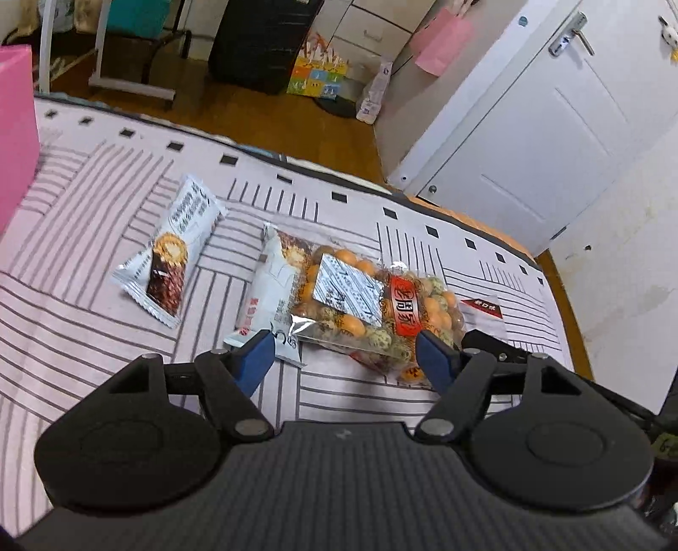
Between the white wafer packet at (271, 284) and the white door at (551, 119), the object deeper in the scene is the white door.
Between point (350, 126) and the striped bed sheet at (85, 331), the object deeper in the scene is point (350, 126).
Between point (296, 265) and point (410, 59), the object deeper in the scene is point (410, 59).
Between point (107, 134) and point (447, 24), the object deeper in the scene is point (447, 24).
